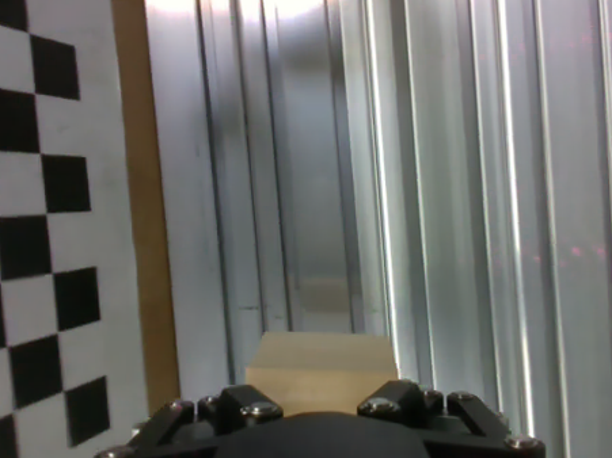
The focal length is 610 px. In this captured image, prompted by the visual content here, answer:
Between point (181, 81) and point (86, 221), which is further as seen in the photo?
point (181, 81)

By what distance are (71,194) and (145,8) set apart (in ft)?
0.429

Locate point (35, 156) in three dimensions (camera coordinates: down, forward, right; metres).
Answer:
(-0.035, 0.303, -0.130)

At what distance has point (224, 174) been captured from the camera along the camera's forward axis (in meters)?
0.379

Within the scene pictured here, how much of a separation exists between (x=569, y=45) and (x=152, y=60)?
25.1cm

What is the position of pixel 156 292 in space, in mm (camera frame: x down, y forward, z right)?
(38, 378, -91)

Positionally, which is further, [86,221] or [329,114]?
[329,114]

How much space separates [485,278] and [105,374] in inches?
8.86

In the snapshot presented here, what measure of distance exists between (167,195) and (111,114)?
0.192 feet

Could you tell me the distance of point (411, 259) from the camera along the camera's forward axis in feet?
1.227

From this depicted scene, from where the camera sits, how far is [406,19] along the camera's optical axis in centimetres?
36.7

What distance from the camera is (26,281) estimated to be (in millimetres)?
295

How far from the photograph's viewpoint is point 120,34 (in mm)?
363

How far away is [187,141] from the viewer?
1.240 ft

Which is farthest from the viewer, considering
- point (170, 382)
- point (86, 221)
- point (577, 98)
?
point (170, 382)

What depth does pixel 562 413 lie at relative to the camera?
37.2 cm

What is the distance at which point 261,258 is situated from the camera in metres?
0.381

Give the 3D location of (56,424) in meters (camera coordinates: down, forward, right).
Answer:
(0.095, 0.306, -0.121)

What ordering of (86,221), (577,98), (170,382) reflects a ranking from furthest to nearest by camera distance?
1. (170,382)
2. (577,98)
3. (86,221)

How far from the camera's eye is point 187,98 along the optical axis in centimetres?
37.7

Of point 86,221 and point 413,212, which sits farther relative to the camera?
point 413,212

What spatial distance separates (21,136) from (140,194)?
84 millimetres

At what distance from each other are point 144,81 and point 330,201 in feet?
0.440
